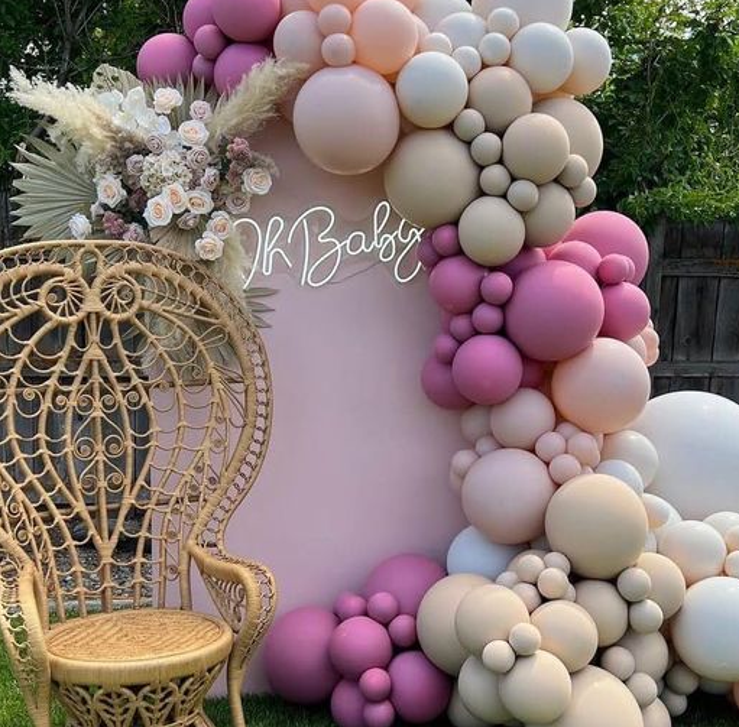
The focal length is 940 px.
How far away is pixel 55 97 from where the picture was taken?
2511mm

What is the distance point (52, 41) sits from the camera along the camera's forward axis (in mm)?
4619

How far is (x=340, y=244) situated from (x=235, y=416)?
1.99 ft

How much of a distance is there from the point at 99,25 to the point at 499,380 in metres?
3.17

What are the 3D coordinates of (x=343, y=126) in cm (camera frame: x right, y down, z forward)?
(-7, -62, 243)

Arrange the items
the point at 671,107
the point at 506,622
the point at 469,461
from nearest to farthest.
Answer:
1. the point at 506,622
2. the point at 469,461
3. the point at 671,107

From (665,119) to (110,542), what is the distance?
332cm

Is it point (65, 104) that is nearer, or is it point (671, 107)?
point (65, 104)

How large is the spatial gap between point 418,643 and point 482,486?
18.8 inches

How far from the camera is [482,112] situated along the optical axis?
8.18ft

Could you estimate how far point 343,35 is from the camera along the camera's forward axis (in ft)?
8.01

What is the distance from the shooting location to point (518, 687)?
218cm

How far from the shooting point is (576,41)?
8.49 ft

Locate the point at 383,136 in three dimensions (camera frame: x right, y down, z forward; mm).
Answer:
(39, -603, 2474)

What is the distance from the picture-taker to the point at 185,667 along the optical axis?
81.7 inches

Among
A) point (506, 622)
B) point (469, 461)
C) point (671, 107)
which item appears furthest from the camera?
point (671, 107)

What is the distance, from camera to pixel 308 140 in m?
2.51

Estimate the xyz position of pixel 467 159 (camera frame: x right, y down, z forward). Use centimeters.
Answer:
(27, -55, 250)

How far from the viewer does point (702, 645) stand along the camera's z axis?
242 cm

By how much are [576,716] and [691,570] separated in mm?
585

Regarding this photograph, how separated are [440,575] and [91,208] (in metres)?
1.44

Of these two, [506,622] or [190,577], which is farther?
[190,577]
